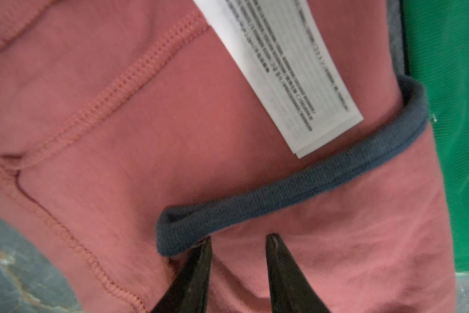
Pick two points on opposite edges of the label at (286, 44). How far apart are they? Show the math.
Physical size ≈ 3.3 cm
Opposite edges: (243, 73), (316, 25)
Apparent size = √((316 − 243)² + (73 − 25)²) = 87 px
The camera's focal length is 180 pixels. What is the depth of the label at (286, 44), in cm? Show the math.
Distance = focal length × physical size ÷ apparent size = 180 × 3.3 ÷ 87 = 6.8 cm
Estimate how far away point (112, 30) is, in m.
0.068
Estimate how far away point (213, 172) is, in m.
0.085
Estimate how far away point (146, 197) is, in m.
0.084
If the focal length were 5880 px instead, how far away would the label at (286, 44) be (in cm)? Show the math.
Distance = focal length × physical size ÷ apparent size = 5880 × 3.3 ÷ 87 = 223.0 cm
